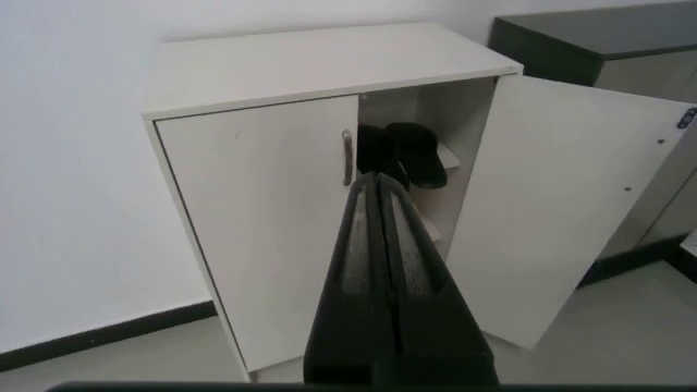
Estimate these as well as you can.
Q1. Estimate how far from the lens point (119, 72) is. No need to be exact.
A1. 57cm.

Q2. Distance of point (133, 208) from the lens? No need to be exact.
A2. Close to 72cm.

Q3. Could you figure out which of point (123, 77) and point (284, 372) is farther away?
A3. Point (284, 372) is further.

